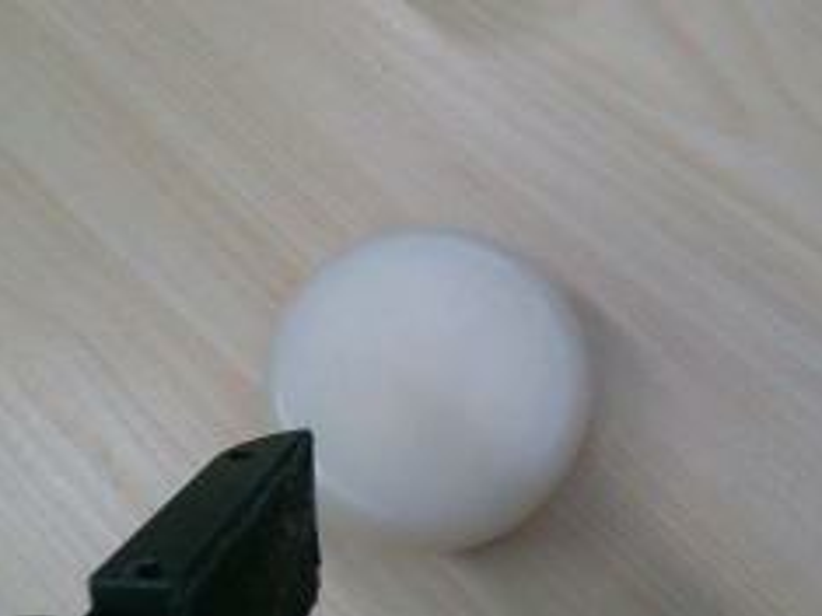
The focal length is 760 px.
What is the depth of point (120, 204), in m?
0.19
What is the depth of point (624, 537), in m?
0.17
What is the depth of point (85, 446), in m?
0.18
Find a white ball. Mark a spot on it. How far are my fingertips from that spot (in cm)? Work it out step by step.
Where the fingertips would meet: at (566, 463), depth: about 11.2 cm
White ball: at (428, 390), depth: about 14.4 cm
Forward = object depth - fingertip depth = 14.4 - 11.2 = 3.2 cm
Right of the fingertips: about -2.3 cm
Down from the fingertips: about -1.2 cm
Distance = sqrt(forward^2 + right^2 + down^2) = sqrt(3.2^2 + (-2.3)^2 + (-1.2)^2) = 4.1 cm
